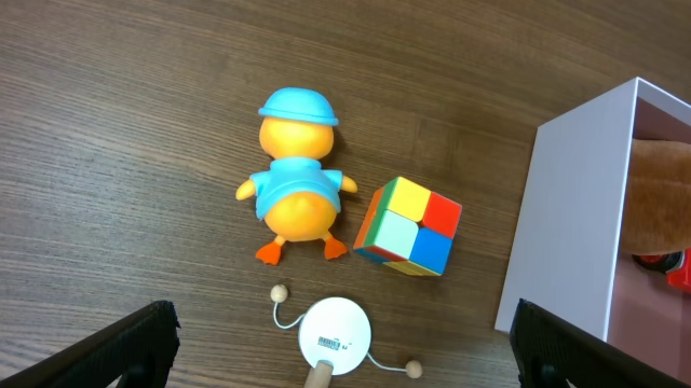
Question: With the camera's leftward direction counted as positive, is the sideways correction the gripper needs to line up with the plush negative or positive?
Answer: negative

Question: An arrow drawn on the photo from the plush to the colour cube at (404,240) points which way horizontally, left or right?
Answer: left

